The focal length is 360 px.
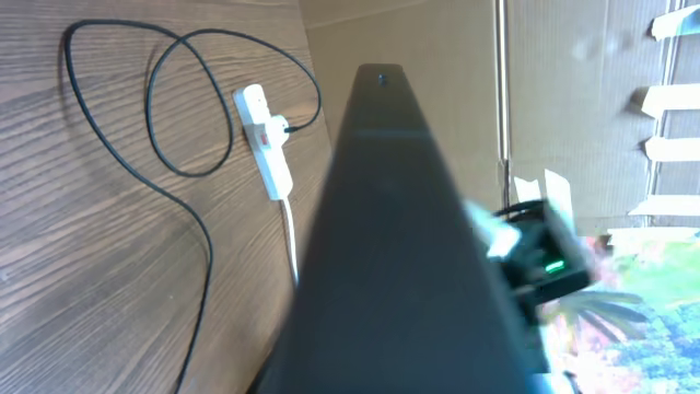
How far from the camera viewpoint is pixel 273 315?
0.649 m

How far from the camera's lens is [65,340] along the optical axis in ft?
1.053

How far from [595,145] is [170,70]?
2.812ft

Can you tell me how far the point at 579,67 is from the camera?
0.748 m

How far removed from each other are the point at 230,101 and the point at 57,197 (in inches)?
11.90

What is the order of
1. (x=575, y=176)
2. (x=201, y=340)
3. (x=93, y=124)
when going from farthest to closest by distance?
1. (x=575, y=176)
2. (x=201, y=340)
3. (x=93, y=124)

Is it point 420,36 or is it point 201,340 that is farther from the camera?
point 420,36

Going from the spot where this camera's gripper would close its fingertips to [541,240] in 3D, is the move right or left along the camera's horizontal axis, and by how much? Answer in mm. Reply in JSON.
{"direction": "right", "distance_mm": 138}

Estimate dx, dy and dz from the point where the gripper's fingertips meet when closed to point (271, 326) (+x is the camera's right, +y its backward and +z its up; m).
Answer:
(-0.142, -0.544, -0.198)

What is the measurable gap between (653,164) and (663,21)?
0.961ft

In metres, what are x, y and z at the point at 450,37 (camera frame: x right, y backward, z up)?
(0.222, -0.793, 0.359)

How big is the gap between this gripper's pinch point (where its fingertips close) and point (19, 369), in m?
0.349

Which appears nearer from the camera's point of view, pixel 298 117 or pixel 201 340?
pixel 201 340

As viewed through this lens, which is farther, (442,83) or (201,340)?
(442,83)

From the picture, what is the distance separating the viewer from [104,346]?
0.353 metres

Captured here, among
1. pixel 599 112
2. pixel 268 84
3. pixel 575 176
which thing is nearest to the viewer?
pixel 268 84

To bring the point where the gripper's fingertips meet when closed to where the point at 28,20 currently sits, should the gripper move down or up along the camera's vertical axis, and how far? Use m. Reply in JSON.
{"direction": "up", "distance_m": 0.190}

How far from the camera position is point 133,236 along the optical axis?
1.288 feet

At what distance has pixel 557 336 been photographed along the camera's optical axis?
3.356 ft

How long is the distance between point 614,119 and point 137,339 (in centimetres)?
95.1

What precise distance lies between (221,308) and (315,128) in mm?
505

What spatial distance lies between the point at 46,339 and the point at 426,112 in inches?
31.16

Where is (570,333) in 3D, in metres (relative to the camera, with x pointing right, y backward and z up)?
(0.634, -1.018, -0.391)

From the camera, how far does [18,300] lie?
0.291m

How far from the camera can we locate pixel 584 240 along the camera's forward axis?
0.890 m

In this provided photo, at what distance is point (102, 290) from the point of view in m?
0.355

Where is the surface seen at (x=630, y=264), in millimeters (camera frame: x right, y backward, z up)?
(704, -885, -167)
